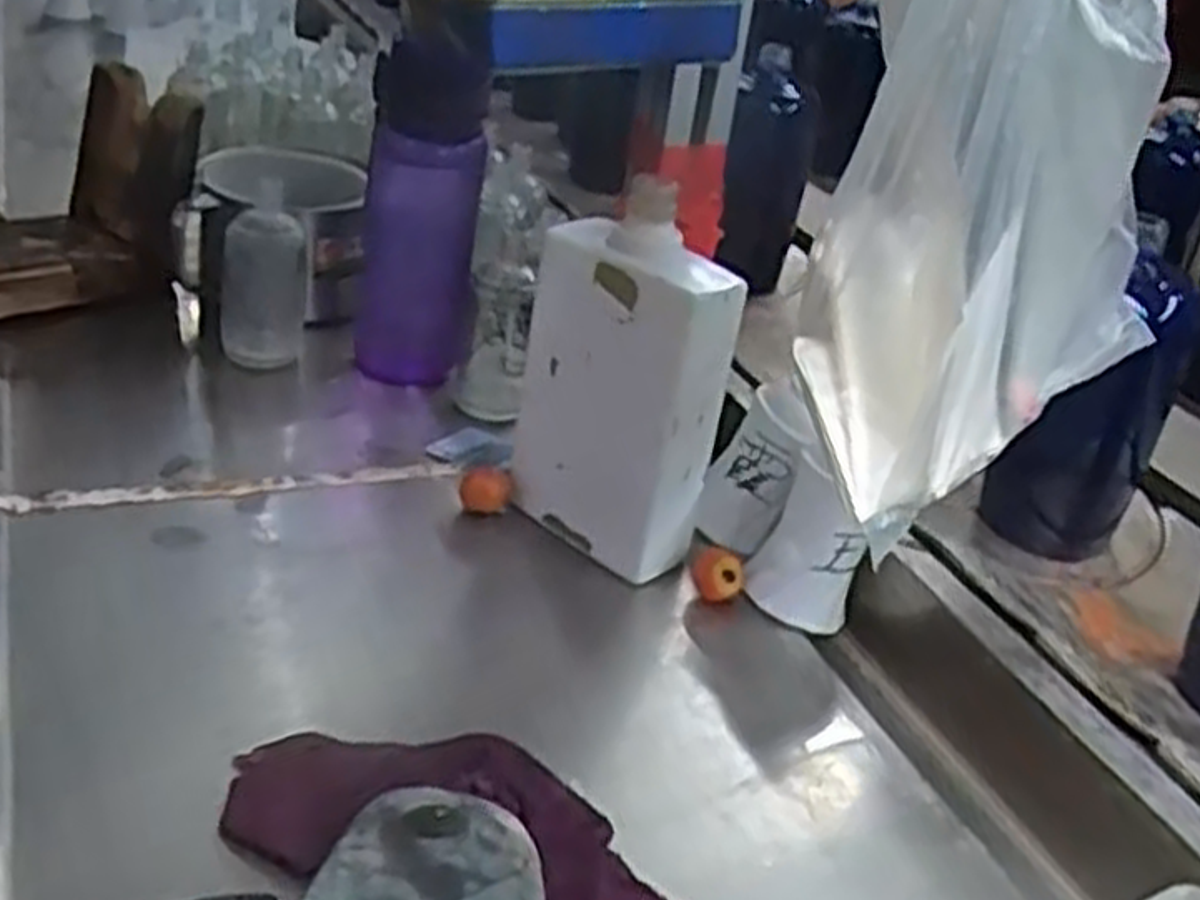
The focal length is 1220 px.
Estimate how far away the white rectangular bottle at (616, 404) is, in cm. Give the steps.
Endpoints: (665, 180), (589, 557)
Actual span: about 20.7 cm
Span in the image = sqrt((665 - 589)^2 + (557 - 180)^2) = 385 px
Distance = focal length * actual span / span in the image = 1220 * 20.7 / 385 = 65.6 cm
